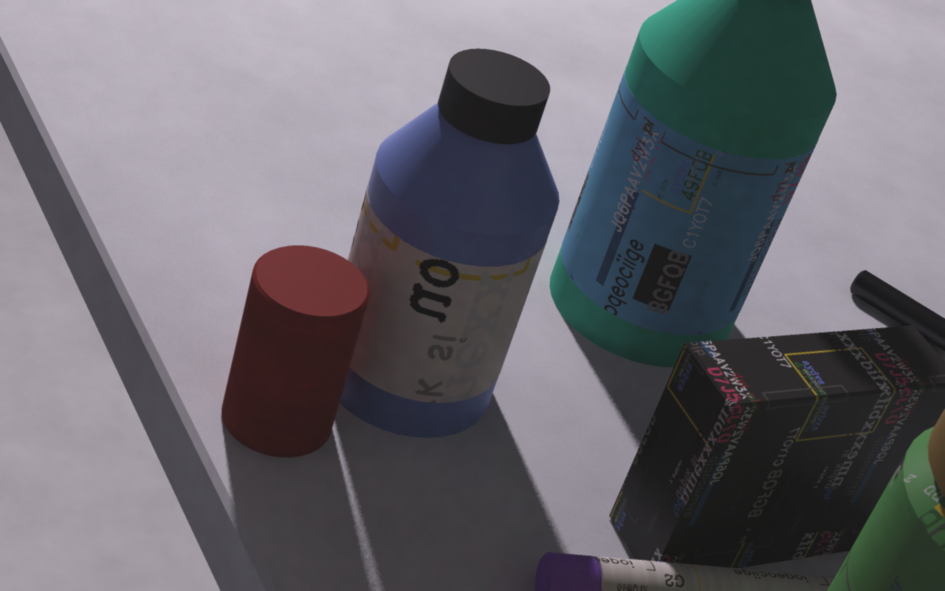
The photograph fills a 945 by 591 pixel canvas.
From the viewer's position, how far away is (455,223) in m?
0.464

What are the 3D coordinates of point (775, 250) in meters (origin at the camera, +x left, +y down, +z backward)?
(-0.121, -0.018, -0.655)

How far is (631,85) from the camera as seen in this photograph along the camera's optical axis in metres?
0.536

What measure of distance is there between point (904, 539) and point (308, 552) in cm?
18.3

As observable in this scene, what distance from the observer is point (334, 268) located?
476 millimetres

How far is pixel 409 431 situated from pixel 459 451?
0.017 meters

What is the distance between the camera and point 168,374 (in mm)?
505

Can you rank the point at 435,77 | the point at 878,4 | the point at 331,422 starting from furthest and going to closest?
the point at 878,4
the point at 435,77
the point at 331,422

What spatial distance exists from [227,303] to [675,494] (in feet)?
0.537

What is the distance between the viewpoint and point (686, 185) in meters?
0.530

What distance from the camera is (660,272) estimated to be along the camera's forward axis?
0.550 metres

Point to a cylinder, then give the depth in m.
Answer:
[294, 350], 0.463 m

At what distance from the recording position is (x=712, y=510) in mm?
475

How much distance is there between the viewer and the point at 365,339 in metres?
0.497

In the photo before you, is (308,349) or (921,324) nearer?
(308,349)

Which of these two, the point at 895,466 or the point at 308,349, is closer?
the point at 308,349

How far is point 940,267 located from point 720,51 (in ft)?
0.697

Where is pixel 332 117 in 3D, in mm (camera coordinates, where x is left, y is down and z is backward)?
(55, -70, -647)
